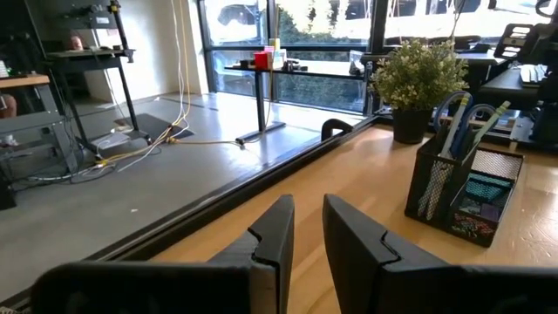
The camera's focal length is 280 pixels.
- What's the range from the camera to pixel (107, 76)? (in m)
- About 3.881 m.
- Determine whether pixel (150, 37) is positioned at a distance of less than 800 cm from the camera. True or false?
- True.
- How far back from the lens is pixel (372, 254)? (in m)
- About 0.062 m.
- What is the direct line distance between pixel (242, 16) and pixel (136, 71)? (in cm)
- About 185.1 cm.
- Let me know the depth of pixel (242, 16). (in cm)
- About 411.4 cm.
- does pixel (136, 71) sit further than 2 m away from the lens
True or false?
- True.
